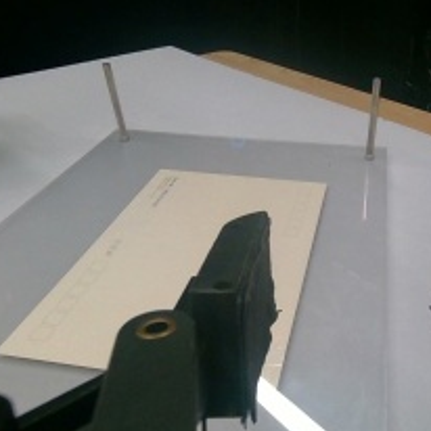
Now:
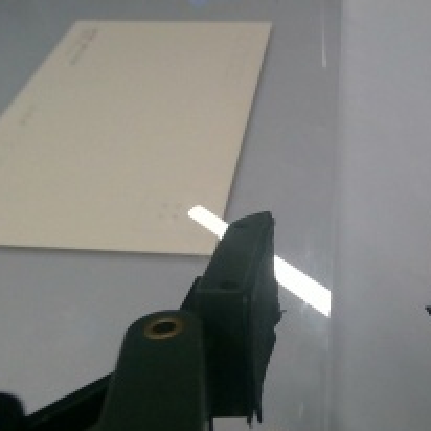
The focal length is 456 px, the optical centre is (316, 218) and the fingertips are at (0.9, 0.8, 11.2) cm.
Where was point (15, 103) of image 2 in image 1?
[103, 236]
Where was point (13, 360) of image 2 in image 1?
out of view
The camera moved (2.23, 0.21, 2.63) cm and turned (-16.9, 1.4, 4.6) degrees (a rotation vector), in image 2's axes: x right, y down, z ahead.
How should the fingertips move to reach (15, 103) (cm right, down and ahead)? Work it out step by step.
Same point in image 1: (103, 236)
Lens distortion: small
Corrected for the turn = (103, 236) rotated by (16.9, -1.4, -4.6) degrees = (80, 117)
Parallax in x = 80 - 15 = 65 px
Pixels from centre = 80 - 316 = -236 px
Depth = (focal length * move right - pixels from centre * move ahead) / parallax = (456 * 2.23 - (-236) * 2.63) / 65 = (1016.88 - (-620.68)) / 65 = 1637.56 / 65 = 25.2 cm
Right of the camera ~ -16.8 cm
Down from the camera ~ -6.5 cm
From the fingertips = (right, down, depth) - fingertips = (-16.8, -6.5, 25.2) - (0.9, 0.8, 11.2) = (-17.7, -7.3, 14.0) cm
Would the fingertips close on that exact spot? no
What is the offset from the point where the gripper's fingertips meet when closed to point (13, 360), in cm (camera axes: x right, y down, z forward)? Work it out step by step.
Same point in image 1: out of view, so can't triangulate
Estimated depth ~ 15.5 cm
Right of the camera = (x - centre x) * depth / focal length = (13 - 316) * 15.5 / 456 = -10.3 cm
Down from the camera = (y - centre y) * depth / focal length = (360 - 218) * 15.5 / 456 = 4.8 cm
From the fingertips = (right, down, depth) - fingertips = (-10.3, 4.8, 15.5) - (0.9, 0.8, 11.2) = (-11.2, 4.0, 4.3) cm
Would the fingertips close on that exact spot? no
